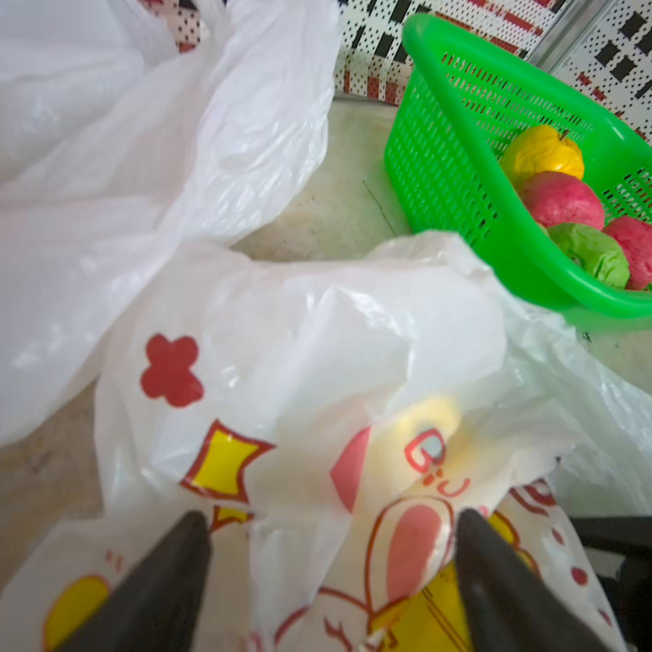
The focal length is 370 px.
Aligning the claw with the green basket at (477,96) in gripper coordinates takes 15 centimetres right and 11 centimetres up.
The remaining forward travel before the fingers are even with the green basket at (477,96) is 35 centimetres.
